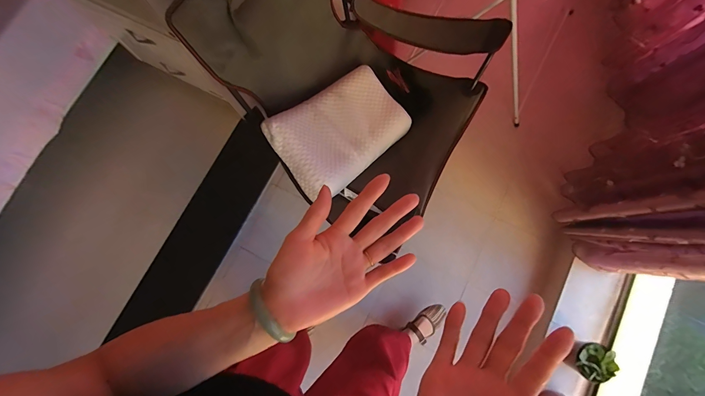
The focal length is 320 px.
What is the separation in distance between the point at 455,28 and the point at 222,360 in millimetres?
1105

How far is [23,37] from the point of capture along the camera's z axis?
1019 millimetres

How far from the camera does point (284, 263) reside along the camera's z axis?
0.984 ft

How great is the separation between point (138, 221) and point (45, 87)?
2.042 feet

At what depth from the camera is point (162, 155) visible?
1467mm

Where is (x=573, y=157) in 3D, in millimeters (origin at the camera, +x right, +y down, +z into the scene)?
(924, -168, 1337)

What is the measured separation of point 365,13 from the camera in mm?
1008

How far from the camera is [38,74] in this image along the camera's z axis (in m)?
1.086

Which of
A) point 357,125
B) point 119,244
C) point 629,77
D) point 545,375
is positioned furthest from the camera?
point 119,244

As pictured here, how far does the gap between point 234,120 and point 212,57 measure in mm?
846

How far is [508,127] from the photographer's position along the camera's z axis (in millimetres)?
1400

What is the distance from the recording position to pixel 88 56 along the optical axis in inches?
48.75

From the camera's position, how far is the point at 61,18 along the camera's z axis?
107.0cm

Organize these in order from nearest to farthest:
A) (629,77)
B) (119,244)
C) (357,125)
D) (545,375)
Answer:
(545,375), (357,125), (629,77), (119,244)

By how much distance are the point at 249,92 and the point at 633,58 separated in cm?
148.4

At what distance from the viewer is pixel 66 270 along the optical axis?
138.4 centimetres

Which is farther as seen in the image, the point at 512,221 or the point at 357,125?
the point at 512,221

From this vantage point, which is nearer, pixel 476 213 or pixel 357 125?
pixel 357 125

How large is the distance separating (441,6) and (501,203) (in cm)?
99.6

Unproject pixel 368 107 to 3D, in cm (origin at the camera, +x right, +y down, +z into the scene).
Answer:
(5.5, -30.5, 107.3)

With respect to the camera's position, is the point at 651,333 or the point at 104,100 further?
the point at 104,100

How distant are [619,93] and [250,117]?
5.119 feet

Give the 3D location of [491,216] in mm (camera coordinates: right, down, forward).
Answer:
(595, 79, 1372)
